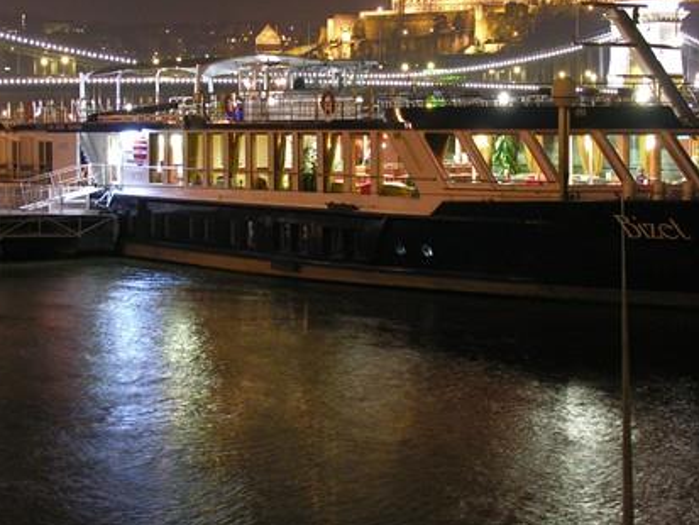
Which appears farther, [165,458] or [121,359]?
[121,359]

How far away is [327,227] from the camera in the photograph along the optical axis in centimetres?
2830

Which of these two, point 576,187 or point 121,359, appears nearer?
point 121,359

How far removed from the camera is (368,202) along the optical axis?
27.3 metres

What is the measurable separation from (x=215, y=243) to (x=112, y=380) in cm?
1277

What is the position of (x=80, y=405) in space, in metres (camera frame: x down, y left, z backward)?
(1.83, 3.44, -17.22)

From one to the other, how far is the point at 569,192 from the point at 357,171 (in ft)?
17.7

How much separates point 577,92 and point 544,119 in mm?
1094

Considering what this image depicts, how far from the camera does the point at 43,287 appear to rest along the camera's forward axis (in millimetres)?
28672

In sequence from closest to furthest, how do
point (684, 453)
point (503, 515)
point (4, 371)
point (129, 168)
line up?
point (503, 515)
point (684, 453)
point (4, 371)
point (129, 168)

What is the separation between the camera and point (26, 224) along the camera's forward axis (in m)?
33.5

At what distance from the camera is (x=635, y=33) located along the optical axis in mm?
26022

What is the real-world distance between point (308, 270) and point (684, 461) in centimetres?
1500

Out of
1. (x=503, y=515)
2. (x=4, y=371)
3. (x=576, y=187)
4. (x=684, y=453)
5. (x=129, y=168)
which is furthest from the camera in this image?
(x=129, y=168)

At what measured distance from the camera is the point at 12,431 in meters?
15.8

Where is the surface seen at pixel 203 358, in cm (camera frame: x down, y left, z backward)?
(145, 221, -2043)

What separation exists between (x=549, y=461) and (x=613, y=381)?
471 cm

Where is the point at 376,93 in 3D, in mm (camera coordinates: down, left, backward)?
(-3596, -577, -28719)

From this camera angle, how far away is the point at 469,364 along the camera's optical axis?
64.8 feet

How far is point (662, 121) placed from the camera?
25289 millimetres

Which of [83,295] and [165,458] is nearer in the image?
[165,458]

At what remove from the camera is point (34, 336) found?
22.4m

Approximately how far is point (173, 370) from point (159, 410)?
8.56 ft
